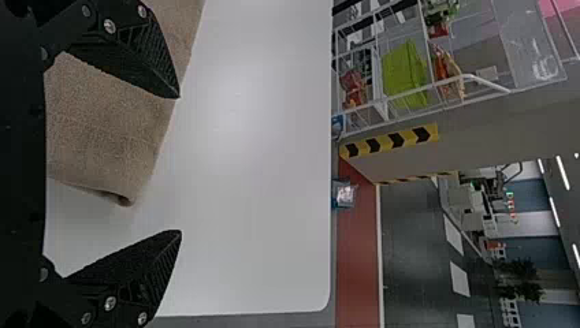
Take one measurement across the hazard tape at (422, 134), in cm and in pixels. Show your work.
Real span ≈ 79.3 cm
Edge pixels: (339, 152), (437, 131)
Apparent span = √((437 - 339)² + (152 - 131)²) = 100 px
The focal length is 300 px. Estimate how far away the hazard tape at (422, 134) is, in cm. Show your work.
Depth = focal length · real span / apparent span = 300 · 79.3 / 100 = 237.9 cm
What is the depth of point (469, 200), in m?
6.165
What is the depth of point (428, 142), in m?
2.295
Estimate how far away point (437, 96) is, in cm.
181.1
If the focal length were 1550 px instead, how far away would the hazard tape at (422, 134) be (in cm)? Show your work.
Depth = focal length · real span / apparent span = 1550 · 79.3 / 100 = 1229.2 cm
